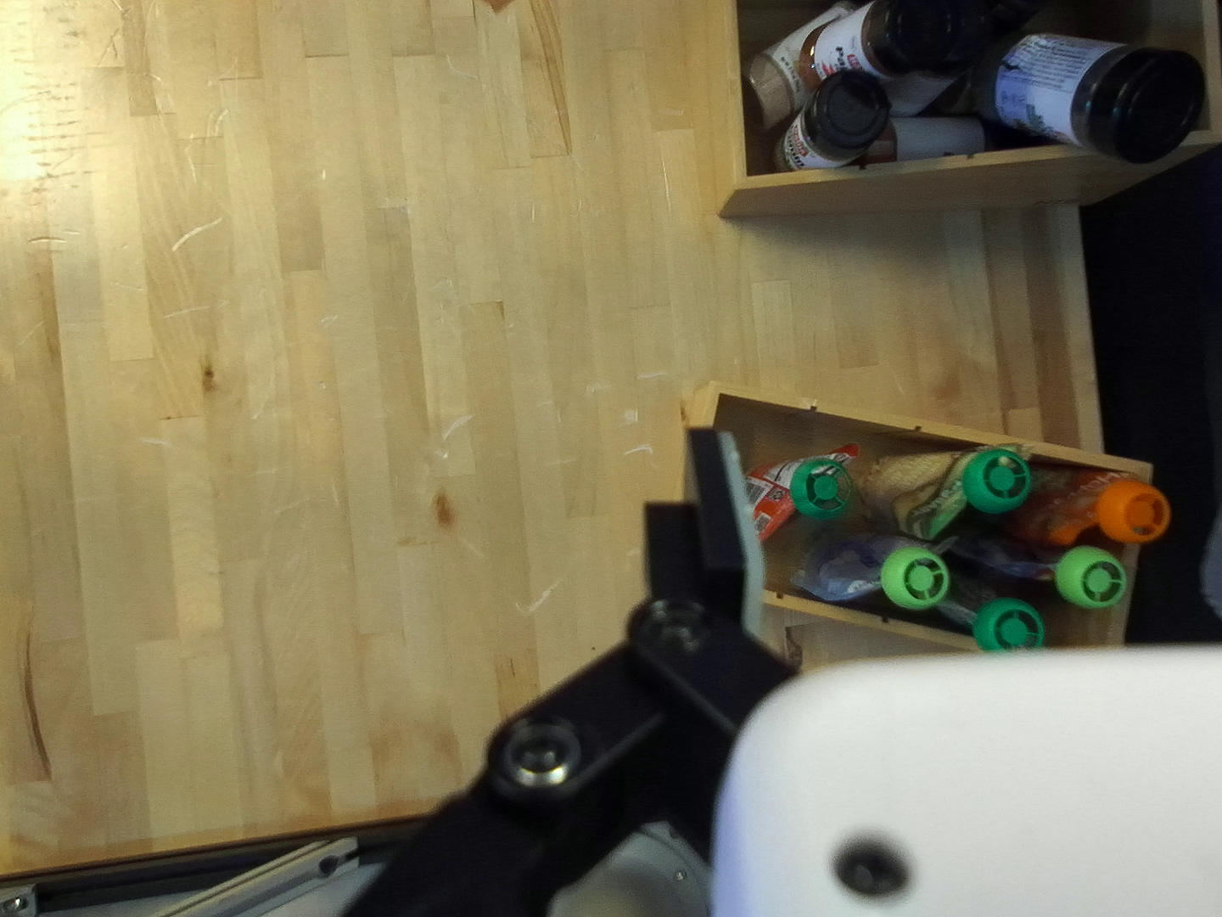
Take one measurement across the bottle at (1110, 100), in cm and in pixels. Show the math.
True size ≈ 12.9 cm
Edges: (973, 83), (1200, 112)
Apparent size = √((1200 − 973)² + (112 − 83)²) = 229 px
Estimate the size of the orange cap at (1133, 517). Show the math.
True size ≈ 3.2 cm
Edges: (1133, 480), (1133, 542)
Apparent size = 542 − 480 = 62 px
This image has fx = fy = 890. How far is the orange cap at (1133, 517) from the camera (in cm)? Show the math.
Depth = focal length × true size / apparent size = 890 × 3.2 / 62 = 45.9 cm
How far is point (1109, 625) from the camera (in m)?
0.571
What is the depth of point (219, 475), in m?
0.578
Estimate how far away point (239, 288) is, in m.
0.581
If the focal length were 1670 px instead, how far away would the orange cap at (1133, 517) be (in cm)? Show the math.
Depth = focal length × true size / apparent size = 1670 × 3.2 / 62 = 86.2 cm
